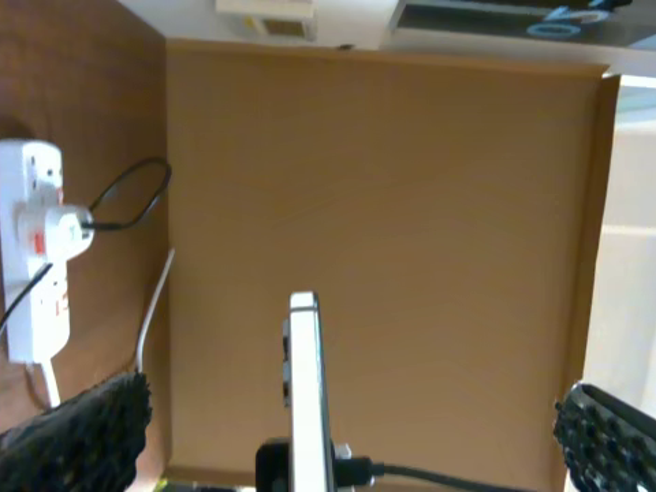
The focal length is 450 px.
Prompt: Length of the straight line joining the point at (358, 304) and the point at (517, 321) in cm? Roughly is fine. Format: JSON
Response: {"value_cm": 31}

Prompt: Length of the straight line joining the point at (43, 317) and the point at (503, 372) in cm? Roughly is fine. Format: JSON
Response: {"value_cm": 75}

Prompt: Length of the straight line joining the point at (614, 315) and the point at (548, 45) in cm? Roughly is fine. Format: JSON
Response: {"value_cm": 226}

